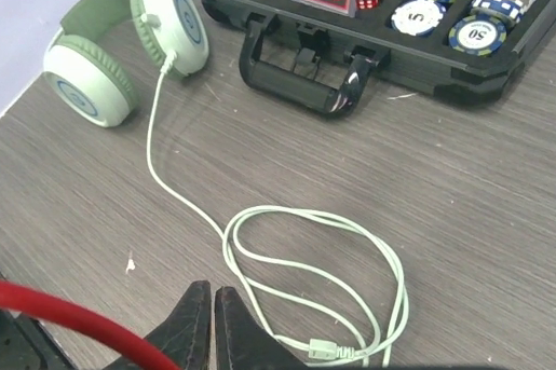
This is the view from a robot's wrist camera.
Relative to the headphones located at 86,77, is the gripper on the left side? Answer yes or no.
No.

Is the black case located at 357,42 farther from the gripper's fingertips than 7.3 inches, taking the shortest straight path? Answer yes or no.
Yes.

